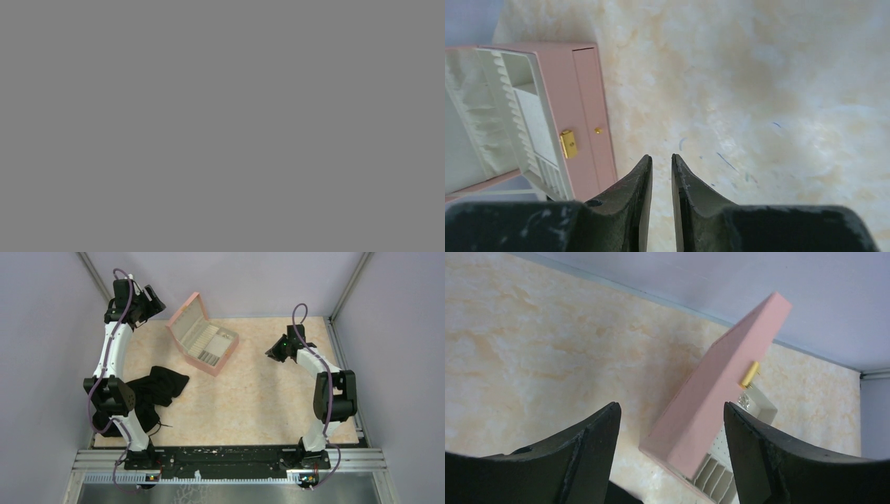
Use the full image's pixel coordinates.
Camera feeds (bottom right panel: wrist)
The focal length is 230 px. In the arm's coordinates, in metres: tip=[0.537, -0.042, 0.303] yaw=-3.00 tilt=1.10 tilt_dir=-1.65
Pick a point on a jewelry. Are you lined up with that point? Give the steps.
Jewelry: at (745, 401)
Going straight down, the gripper lands at: (607, 414)
Offset right in the picture ≈ 0.299 m
Offset up in the picture ≈ 0.032 m
Picture right, in the arm's axes = (cos(yaw), sin(yaw)) = (cos(-3.00), sin(-3.00)) = (-0.990, -0.141)
Picture up, in the arm's axes = (-sin(yaw), cos(yaw)) = (0.141, -0.990)
Move = offset right × picture right + offset up × picture up = 0.299 × (-0.990, -0.141) + 0.032 × (0.141, -0.990) = (-0.291, -0.074) m
Goal = tip + move = (0.537, -0.042) + (-0.291, -0.074) = (0.246, -0.116) m
Distance to move = √((-0.291)² + (-0.074)²) = 0.300 m
Lined up (within 0.02 m)? 0.300 ≥ 0.02, so no
